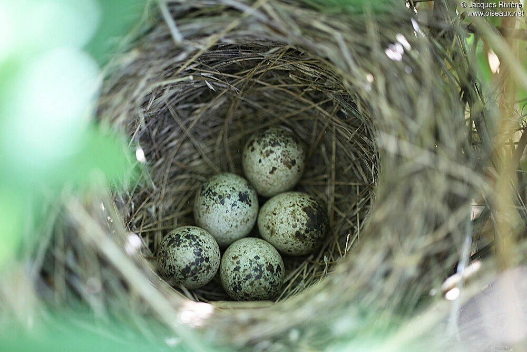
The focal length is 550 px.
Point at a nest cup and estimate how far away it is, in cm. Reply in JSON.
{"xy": [222, 127], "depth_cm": 13.2}
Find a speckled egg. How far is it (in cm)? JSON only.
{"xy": [226, 207], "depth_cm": 12.4}
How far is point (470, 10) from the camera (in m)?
0.101
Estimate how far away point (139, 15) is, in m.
0.095
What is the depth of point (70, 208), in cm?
8.9
